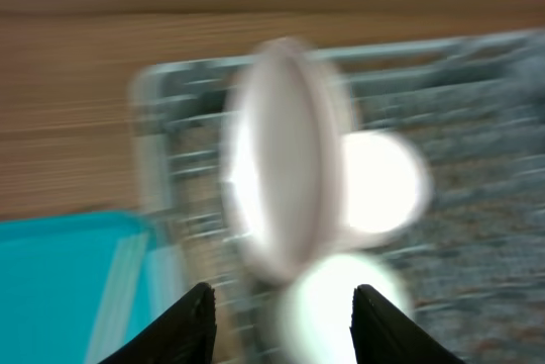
* **the grey dish rack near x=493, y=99 left or right of hand:** right
* **TCP approach distance the grey dish rack:** 35 cm
